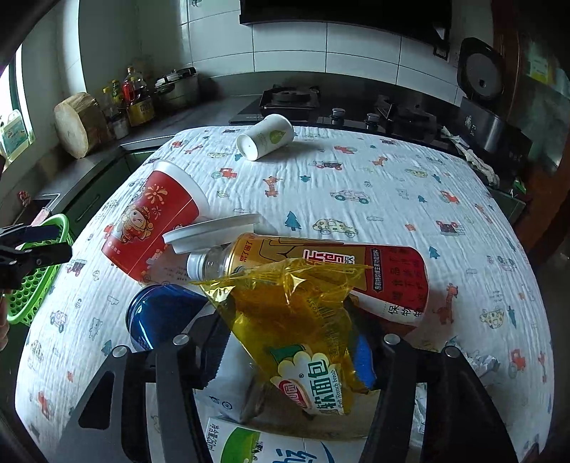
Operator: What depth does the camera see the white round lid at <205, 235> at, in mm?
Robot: 159 mm
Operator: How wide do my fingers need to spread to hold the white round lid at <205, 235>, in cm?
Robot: 2.0 cm
